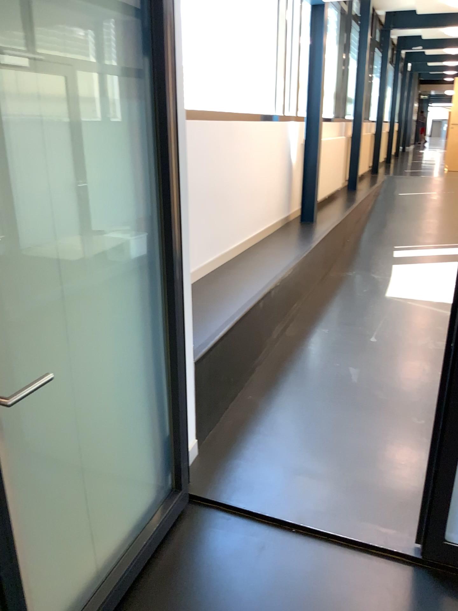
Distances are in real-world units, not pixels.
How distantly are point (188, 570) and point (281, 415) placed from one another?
1.09m

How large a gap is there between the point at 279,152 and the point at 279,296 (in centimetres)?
182

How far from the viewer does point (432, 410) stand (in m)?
2.83

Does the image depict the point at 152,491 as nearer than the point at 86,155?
No

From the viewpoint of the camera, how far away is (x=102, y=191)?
5.08 feet

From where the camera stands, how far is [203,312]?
289cm

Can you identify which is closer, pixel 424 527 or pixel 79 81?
pixel 79 81

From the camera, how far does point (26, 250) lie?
1275mm

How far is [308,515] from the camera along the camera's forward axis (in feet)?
6.84

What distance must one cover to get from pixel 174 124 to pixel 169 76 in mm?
149

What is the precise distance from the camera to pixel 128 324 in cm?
178

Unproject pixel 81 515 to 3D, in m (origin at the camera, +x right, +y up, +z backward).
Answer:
(-0.48, -0.70, -1.65)

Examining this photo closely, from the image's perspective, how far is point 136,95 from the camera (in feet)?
5.25

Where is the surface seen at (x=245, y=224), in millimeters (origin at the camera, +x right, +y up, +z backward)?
(155, 651, -4457)

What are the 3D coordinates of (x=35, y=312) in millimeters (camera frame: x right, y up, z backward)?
(-506, -37, -1340)

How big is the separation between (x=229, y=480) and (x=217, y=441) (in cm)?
29

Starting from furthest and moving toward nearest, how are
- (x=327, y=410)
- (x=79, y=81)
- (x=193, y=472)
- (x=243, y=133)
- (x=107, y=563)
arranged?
(x=243, y=133) → (x=327, y=410) → (x=193, y=472) → (x=107, y=563) → (x=79, y=81)

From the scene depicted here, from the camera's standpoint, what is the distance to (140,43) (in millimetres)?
1590

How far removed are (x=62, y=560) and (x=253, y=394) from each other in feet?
5.31

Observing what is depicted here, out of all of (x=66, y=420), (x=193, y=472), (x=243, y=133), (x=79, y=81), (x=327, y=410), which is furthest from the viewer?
(x=243, y=133)

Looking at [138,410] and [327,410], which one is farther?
[327,410]

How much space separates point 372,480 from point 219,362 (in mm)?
938

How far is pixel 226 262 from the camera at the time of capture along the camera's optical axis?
404 centimetres
